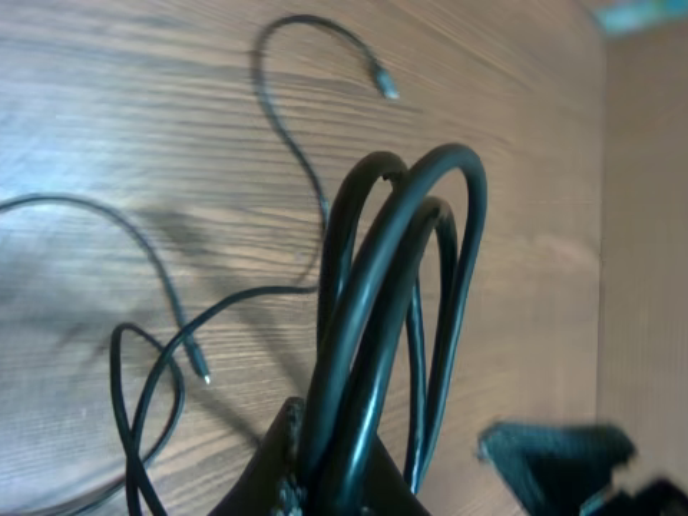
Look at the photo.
Camera-to-point [510, 326] range? A rough figure will do.
Answer: About 0.61 m.
Camera distance of point [251, 283]? A rough figure will do.
Answer: 0.35 m, roughly.
Point [88, 250] — depth? A rough figure will do.
Answer: It's about 0.28 m away.
What's the distance to point [584, 63] from the camera position? A rough figure will do.
Answer: Maybe 0.75 m.
does point [230, 231] exceed 0.2 m in distance from the camera
Answer: yep
